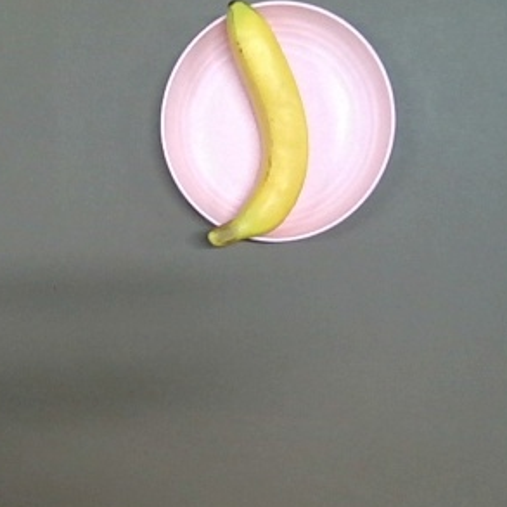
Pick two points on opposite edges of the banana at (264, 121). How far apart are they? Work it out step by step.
Real size ~ 16.2 cm
Opposite edges: (254, 235), (272, 32)
Size in pixels = sqrt((272 - 254)**2 + (235 - 32)**2) = 204 px
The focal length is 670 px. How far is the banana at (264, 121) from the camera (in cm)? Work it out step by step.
Distance = focal length * real size / size in pixels = 670 * 16.2 / 204 = 53.2 cm
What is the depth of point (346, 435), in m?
0.64
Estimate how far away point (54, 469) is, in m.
0.66
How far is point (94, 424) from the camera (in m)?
0.65
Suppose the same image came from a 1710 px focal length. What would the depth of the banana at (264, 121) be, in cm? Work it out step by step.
Distance = focal length * real size / size in pixels = 1710 * 16.2 / 204 = 135.8 cm
